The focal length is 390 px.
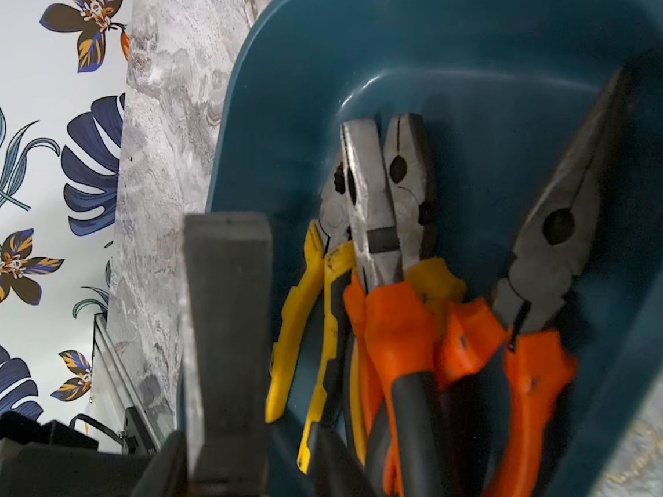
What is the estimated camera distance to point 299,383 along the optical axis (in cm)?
23.2

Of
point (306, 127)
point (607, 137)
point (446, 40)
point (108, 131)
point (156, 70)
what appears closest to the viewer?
point (607, 137)

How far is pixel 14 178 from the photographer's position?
0.463 meters

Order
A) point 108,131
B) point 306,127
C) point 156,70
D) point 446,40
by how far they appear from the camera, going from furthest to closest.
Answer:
point 108,131 > point 156,70 > point 306,127 > point 446,40

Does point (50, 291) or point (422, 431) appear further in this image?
point (50, 291)

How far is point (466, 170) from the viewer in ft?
0.544

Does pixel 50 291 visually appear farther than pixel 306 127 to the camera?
Yes

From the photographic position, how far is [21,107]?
44.7 cm

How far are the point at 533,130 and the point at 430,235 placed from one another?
0.155 ft

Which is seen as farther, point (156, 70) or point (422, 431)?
point (156, 70)

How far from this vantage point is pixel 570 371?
13.2 cm

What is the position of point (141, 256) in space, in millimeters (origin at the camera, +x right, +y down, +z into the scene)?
(-234, 9, 441)

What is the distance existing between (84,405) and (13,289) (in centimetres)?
24.3

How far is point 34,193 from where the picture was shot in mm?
485

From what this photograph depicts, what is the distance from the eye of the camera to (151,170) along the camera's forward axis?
0.409 meters

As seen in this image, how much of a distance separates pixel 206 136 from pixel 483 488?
28.8cm

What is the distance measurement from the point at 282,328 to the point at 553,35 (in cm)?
16.6

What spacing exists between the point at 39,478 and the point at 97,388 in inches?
22.74

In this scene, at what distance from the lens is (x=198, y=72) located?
328 millimetres

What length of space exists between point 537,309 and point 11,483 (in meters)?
0.170

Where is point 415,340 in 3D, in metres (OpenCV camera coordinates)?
(0.025, 0.027, 0.132)

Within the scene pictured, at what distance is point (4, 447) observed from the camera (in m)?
0.122

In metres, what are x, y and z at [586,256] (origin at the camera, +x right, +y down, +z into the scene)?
(0.070, 0.002, 0.128)
